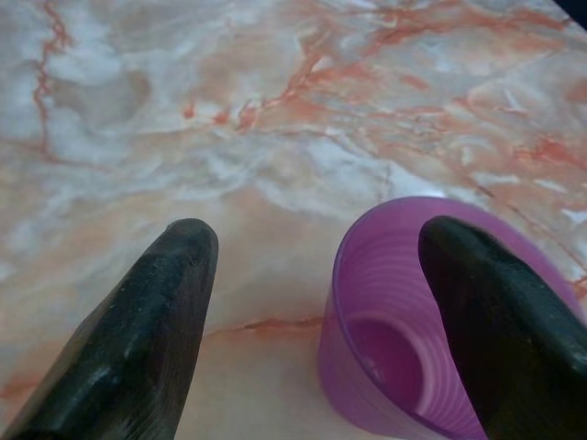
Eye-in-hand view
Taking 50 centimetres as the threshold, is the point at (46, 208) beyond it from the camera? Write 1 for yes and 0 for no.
0
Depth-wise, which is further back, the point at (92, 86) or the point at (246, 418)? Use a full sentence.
For the point at (92, 86) versus the point at (246, 418), the deeper object is the point at (92, 86).
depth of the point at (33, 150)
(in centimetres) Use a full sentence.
Seen from the camera, the point at (33, 150) lies at a depth of 22.7 centimetres.
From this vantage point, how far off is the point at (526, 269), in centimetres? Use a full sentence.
In camera coordinates, the point at (526, 269) has a depth of 7.1 centimetres.
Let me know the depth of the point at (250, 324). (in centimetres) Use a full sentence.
The photo places the point at (250, 324) at a depth of 18.0 centimetres.
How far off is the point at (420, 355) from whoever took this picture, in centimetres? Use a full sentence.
The range from the camera to the point at (420, 355) is 18.1 centimetres.
